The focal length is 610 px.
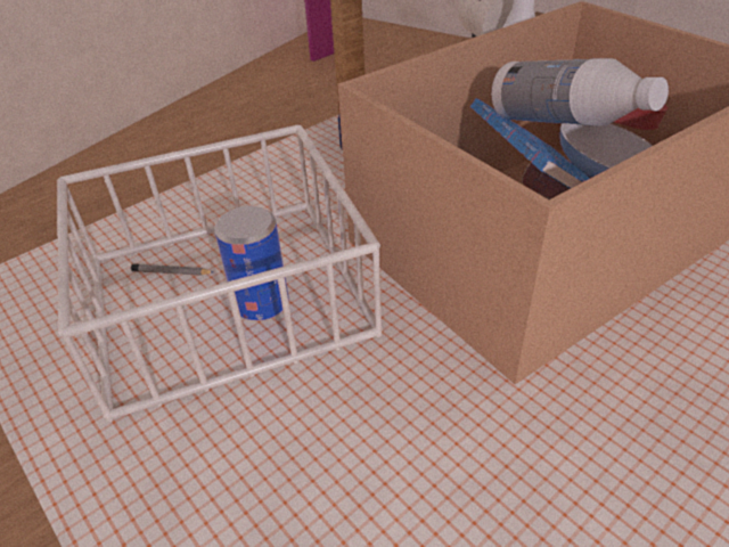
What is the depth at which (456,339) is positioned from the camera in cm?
67.4

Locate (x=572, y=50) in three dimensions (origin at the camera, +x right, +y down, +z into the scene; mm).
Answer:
(294, -315, 864)

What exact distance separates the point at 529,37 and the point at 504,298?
40.5cm

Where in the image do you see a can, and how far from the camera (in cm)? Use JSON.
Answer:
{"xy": [251, 255], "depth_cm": 63.8}

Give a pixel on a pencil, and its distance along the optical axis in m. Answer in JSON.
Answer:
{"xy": [169, 269], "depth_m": 0.770}

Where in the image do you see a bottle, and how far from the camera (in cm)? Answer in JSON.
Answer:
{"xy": [574, 91], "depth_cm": 61.5}

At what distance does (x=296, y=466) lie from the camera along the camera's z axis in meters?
0.563

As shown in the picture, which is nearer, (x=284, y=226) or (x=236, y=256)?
(x=236, y=256)

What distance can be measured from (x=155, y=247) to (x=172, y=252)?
26 mm

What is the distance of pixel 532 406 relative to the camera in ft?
1.981

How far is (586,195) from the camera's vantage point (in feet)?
1.646

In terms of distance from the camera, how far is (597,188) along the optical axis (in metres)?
0.507

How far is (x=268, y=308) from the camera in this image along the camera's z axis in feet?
2.270

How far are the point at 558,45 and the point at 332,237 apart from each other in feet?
1.357

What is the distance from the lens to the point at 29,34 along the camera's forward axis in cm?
247.4

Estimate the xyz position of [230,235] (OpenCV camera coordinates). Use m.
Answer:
(-0.139, -0.040, 0.631)

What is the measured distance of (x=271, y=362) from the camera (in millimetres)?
644

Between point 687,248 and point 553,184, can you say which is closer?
point 687,248

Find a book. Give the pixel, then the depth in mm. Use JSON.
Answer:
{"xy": [531, 148], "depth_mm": 627}

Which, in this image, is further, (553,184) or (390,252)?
(553,184)

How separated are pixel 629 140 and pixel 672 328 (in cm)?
26.5
